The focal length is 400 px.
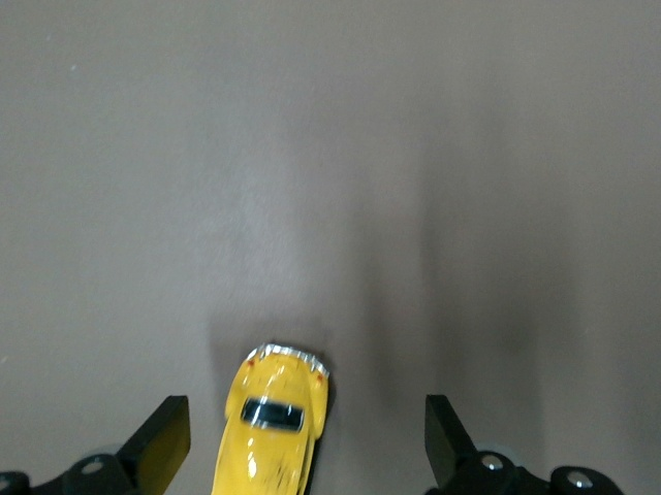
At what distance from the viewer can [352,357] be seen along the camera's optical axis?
19.5 centimetres

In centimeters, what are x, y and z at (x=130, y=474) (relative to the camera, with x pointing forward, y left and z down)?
(11.0, 5.6, 6.2)

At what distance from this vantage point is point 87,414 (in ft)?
0.65

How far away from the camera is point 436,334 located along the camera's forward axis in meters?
0.19

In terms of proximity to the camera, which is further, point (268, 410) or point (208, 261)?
point (208, 261)

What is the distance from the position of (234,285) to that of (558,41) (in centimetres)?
19.6

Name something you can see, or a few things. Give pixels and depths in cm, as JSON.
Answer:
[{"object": "yellow beetle car", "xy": [271, 423], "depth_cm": 16.7}]

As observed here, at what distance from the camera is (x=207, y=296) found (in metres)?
0.20

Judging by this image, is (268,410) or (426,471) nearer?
(268,410)

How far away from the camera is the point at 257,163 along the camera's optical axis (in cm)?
19.4

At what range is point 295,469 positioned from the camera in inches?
6.46

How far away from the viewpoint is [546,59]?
19.1 cm

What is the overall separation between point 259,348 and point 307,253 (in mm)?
51

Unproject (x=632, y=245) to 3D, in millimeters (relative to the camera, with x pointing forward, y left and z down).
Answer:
(192, -144, -3)

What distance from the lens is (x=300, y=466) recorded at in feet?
0.54

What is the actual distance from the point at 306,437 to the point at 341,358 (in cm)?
4.1

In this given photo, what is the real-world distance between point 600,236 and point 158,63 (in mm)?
231
